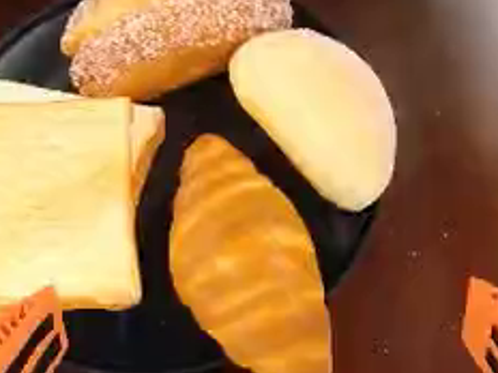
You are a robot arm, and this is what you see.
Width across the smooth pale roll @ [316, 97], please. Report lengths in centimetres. 6cm.
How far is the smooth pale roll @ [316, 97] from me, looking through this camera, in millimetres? 258mm.
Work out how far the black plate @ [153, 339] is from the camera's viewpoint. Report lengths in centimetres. 26cm.
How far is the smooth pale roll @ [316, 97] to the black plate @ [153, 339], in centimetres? 15cm.
